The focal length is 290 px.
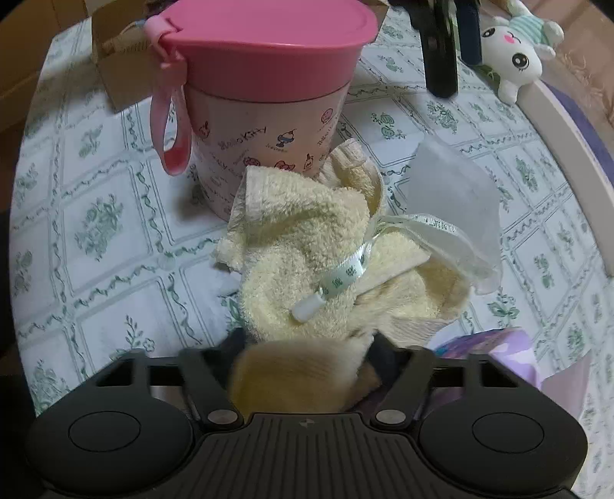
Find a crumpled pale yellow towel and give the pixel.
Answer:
(307, 246)

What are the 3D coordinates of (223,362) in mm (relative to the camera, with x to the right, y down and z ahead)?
(-30, 35, 95)

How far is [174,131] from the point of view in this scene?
196 millimetres

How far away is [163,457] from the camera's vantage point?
0.135ft

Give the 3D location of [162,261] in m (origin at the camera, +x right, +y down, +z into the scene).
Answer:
(-0.089, -0.002, 0.161)

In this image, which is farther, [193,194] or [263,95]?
[193,194]

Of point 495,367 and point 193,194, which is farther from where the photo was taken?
point 193,194

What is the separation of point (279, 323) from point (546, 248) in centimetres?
29.0

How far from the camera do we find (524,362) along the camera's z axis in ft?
0.373

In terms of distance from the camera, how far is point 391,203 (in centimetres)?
20.8

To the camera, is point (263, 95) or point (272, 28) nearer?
point (272, 28)

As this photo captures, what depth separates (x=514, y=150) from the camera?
0.894ft

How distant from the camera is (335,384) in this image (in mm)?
94

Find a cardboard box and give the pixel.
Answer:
(115,61)

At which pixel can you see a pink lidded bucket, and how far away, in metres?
(265, 96), 0.092 metres

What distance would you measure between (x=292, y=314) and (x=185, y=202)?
4.52 inches

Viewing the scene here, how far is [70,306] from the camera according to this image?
140 millimetres

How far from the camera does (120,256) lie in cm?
15.7

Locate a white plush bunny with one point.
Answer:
(514, 58)

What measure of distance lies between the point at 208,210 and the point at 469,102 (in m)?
0.349

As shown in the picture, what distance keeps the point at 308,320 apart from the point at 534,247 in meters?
0.255
